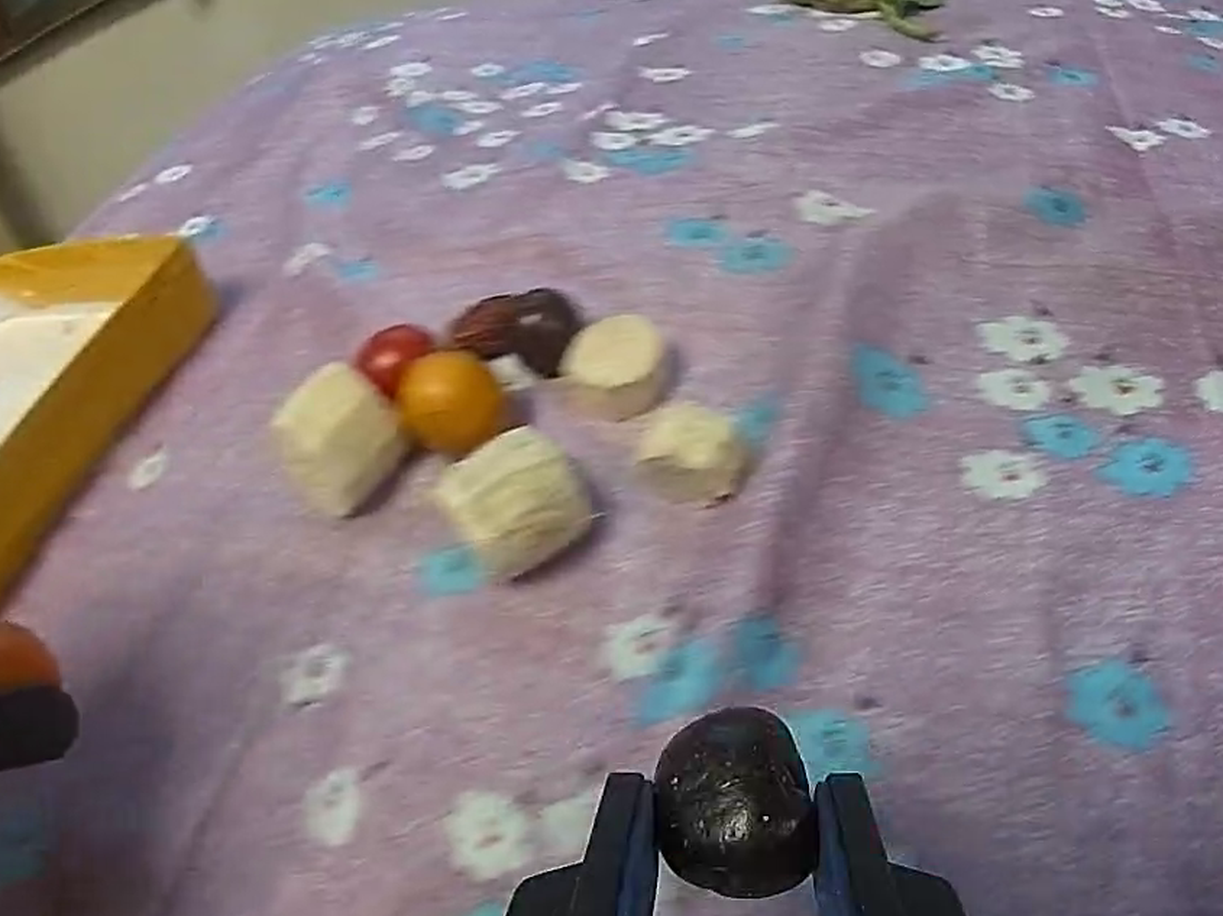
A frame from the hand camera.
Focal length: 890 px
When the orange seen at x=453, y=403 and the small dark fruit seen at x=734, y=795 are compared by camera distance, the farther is the orange.
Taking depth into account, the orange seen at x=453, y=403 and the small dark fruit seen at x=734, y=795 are 16cm apart.
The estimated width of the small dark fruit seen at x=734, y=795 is 2cm.
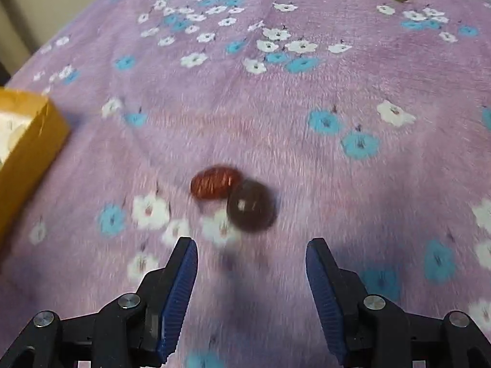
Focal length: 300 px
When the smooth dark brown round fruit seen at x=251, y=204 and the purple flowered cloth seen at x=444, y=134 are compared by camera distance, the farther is the purple flowered cloth.
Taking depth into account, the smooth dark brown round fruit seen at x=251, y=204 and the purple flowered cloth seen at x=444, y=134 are 14cm apart.
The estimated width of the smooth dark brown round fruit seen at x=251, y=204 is 2cm.
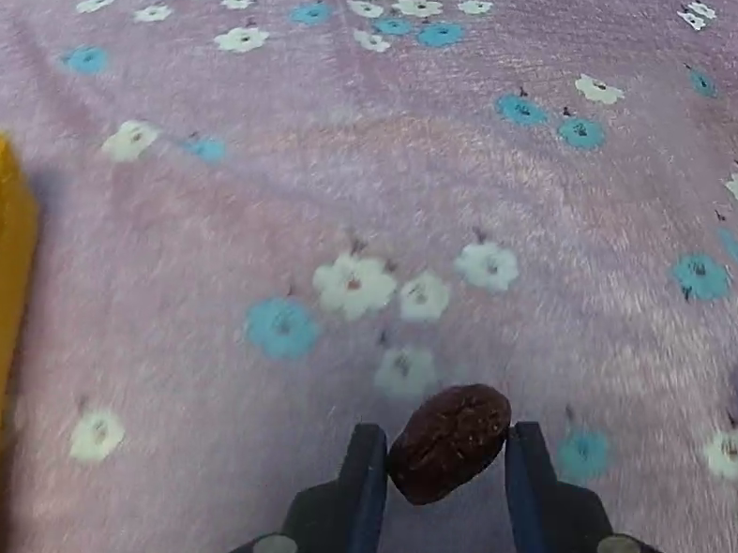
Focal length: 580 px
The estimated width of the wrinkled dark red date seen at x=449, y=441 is 2cm.
